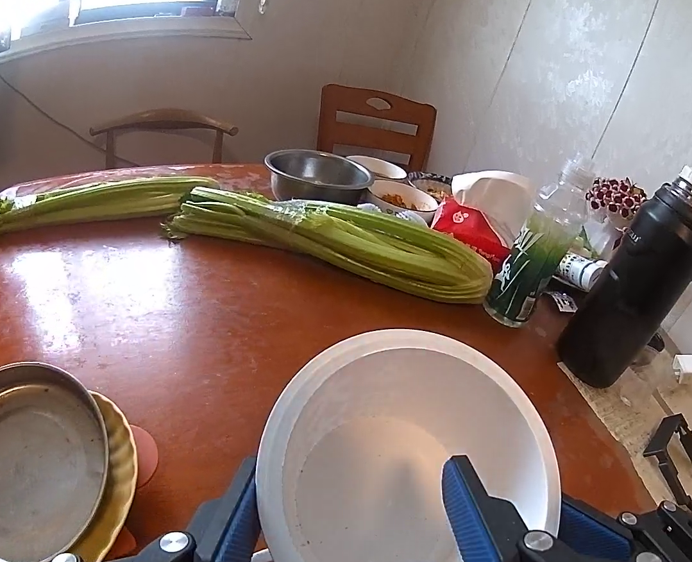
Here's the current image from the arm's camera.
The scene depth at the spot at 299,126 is one thousand three hundred eighty millimetres.
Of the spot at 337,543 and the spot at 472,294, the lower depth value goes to the spot at 337,543.
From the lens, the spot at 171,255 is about four hundred thirty-three millimetres away.
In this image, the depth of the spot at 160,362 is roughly three hundred three millimetres.
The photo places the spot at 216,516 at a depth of seventy-nine millimetres.
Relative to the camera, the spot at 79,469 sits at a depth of one hundred eighty-two millimetres.
